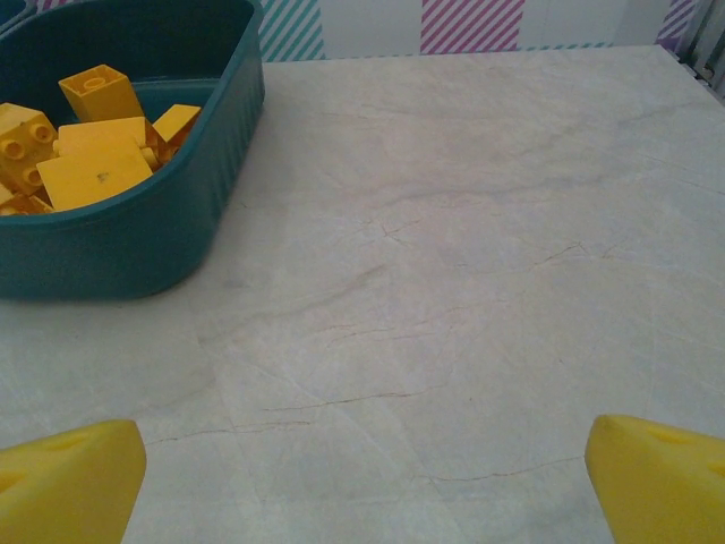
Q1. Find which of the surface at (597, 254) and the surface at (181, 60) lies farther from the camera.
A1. I'd go with the surface at (181, 60).

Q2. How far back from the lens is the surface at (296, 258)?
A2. Depth: 23.0 centimeters.

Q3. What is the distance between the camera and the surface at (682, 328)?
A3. Around 19.1 centimeters.

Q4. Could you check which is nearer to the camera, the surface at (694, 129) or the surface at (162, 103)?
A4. The surface at (694, 129), I think.

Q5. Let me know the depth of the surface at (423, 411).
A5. Its depth is about 17.2 centimeters.

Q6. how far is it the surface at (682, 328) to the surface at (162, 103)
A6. My estimate is 36.4 centimeters.

